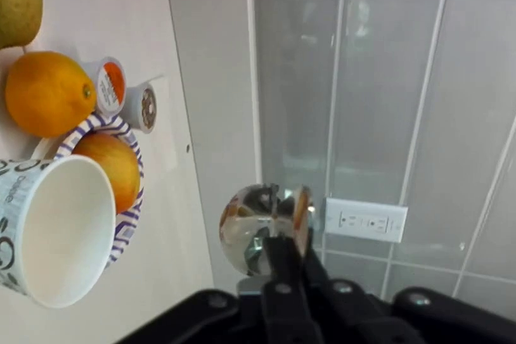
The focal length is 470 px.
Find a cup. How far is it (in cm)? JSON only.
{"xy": [8, 218], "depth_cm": 22.7}
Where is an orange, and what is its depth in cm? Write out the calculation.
Position in the image: (51, 96)
Opposite edges: (14, 119), (79, 66)
Size in the image = √((79 - 14)² + (119 - 66)²) = 84 px
Actual size ≈ 6.2 cm
Distance = focal length × actual size / size in the image = 470 × 6.2 / 84 = 34.7 cm
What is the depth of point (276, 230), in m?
0.172
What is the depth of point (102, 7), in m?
0.445
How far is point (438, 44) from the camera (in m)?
0.515
